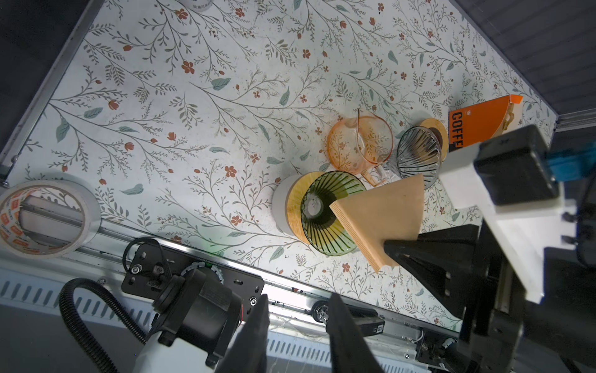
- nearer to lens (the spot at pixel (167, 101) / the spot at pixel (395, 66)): the spot at pixel (167, 101)
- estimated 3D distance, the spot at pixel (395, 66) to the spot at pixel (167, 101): 45.9 cm
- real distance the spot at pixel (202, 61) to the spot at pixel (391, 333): 63.1 cm
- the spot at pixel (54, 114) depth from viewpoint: 27.8 cm
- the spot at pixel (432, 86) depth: 50.3 cm
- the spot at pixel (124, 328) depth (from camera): 30.4 cm
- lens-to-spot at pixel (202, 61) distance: 33.6 cm
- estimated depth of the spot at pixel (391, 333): 47.1 cm
